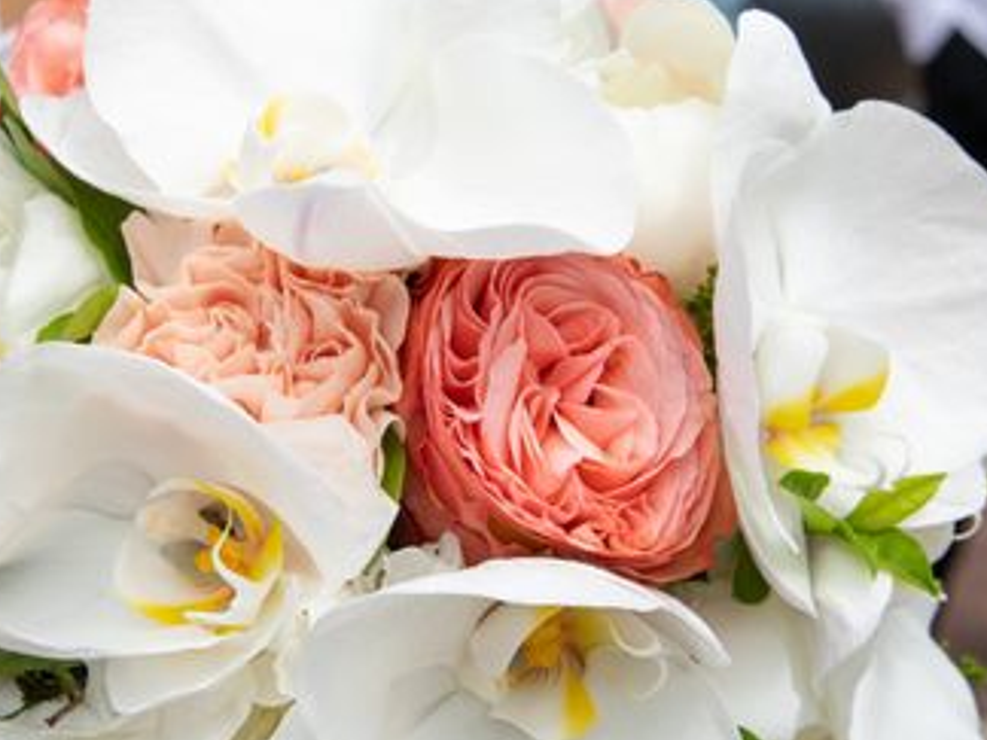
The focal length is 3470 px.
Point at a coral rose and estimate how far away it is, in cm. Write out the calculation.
Pixel: (565, 415)
Edges: (424, 287), (711, 552)
Span in the image = √((711 − 424)² + (552 − 287)²) = 391 px
True span ≈ 7.6 cm
Depth = focal length × true span / span in the image = 3470 × 7.6 / 391 = 67.4 cm
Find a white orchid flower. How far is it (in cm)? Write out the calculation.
Pixel: (866, 324)
Edges: (775, 19), (860, 641)
Span in the image = √((860 − 775)² + (641 − 19)²) = 628 px
True span ≈ 12.8 cm
Depth = focal length × true span / span in the image = 3470 × 12.8 / 628 = 70.7 cm
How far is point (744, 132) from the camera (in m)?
0.693
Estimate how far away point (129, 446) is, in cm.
67.7
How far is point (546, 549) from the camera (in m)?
0.672
